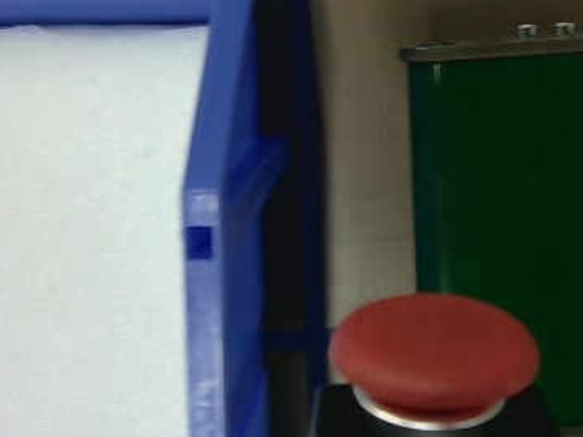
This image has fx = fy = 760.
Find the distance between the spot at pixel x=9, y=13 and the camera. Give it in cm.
32
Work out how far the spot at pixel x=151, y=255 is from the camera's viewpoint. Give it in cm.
35
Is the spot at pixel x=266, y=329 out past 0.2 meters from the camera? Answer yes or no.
yes
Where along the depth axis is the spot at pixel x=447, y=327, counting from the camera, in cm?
15
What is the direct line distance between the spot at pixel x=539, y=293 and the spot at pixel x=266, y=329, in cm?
15
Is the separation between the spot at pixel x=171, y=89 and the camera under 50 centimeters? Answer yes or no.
yes
